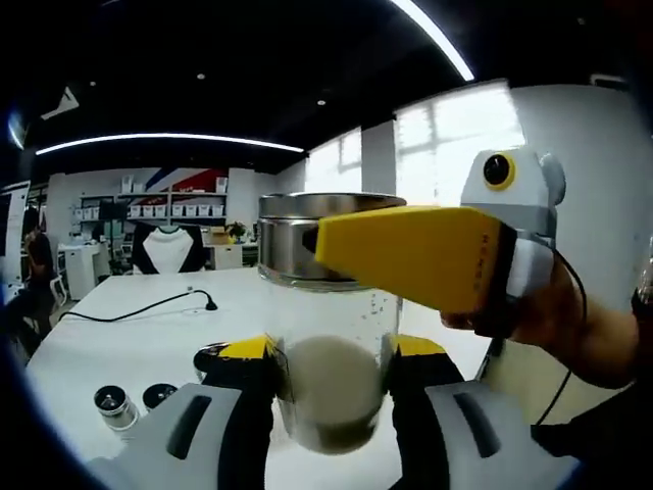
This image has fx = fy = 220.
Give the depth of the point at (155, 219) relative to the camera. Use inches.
I'd say 137.1 inches.
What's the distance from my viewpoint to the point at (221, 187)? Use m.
It's roughly 4.449 meters from the lens.
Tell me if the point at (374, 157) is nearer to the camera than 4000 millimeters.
yes
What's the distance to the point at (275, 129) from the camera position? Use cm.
The point at (275, 129) sits about 346.4 centimeters away.
